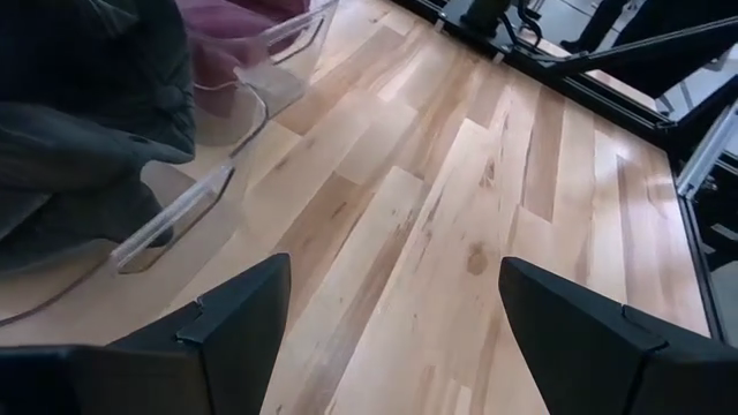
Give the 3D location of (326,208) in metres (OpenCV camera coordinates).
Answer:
(-0.038, -0.002, 0.319)

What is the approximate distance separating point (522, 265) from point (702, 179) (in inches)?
24.37

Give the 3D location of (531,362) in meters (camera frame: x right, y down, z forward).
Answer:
(0.039, 0.038, 0.092)

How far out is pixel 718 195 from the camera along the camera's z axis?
599mm

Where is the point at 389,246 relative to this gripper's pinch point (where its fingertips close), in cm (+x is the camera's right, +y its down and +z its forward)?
(0.5, 1.1, 20.7)

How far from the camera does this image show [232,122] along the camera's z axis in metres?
0.306

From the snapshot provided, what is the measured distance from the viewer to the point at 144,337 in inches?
2.39

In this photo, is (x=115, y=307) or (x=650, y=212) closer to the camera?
(x=115, y=307)

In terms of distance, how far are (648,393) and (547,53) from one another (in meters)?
0.684

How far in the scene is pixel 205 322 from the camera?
0.217 ft

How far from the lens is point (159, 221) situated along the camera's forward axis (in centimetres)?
15.0

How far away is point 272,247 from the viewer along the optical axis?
0.922 ft

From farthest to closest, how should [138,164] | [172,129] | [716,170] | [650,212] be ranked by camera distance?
[716,170]
[650,212]
[172,129]
[138,164]

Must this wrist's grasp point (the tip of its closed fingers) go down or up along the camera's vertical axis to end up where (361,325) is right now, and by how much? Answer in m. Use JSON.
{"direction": "down", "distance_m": 0.063}

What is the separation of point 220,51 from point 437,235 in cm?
22.7

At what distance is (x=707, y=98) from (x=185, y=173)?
0.679m

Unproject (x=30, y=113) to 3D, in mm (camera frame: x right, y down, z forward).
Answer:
(-111, -32, 120)

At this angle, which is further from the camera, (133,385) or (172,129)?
(172,129)

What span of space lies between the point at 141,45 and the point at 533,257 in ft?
1.170

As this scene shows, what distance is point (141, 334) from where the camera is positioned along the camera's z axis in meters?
0.062

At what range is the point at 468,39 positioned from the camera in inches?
23.27

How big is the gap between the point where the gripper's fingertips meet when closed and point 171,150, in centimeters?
14.1

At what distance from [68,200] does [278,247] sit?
0.140 meters

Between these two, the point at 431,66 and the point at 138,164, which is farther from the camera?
the point at 431,66

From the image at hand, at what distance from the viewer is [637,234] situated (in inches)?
17.34

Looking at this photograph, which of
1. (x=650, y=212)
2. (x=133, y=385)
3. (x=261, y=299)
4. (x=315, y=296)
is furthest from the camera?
(x=650, y=212)

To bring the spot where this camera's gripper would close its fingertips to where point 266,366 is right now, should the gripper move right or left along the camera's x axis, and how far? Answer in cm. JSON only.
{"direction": "left", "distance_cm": 3.5}
